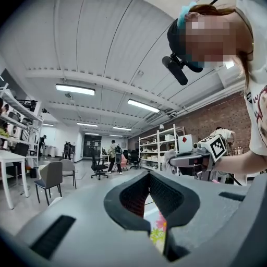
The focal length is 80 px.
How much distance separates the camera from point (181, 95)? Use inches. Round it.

That's 93 in.

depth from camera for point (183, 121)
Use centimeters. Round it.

295 cm from the camera.

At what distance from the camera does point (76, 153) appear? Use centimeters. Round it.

498 cm or so.

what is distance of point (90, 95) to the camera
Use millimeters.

Roughly 2716 mm from the viewpoint.

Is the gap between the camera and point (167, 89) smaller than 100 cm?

Nope

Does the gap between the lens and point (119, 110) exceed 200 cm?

Yep

